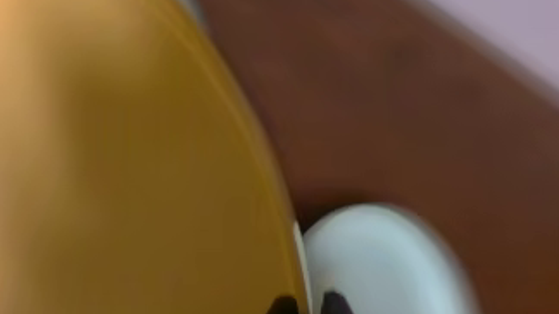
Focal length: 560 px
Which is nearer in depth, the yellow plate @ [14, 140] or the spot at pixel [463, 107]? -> The yellow plate @ [14, 140]
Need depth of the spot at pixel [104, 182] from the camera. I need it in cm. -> Approx. 12.6 cm
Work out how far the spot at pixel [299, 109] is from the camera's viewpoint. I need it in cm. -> Approx. 43.4 cm
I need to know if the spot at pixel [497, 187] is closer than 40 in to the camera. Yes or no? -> Yes
